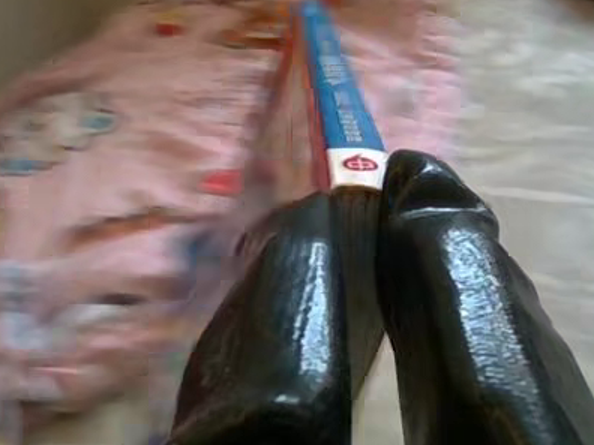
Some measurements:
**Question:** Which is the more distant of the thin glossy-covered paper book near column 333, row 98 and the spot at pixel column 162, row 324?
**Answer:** The spot at pixel column 162, row 324.

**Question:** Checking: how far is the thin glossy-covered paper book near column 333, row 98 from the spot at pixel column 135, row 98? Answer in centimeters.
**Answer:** About 76.9 centimeters.

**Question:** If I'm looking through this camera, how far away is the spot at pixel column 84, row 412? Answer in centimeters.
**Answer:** About 47.3 centimeters.

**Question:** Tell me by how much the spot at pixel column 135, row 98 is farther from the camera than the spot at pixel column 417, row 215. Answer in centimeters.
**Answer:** About 77.3 centimeters.

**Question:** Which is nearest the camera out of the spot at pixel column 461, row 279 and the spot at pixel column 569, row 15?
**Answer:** The spot at pixel column 461, row 279.

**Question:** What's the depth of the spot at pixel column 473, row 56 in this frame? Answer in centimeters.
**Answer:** About 83.5 centimeters.

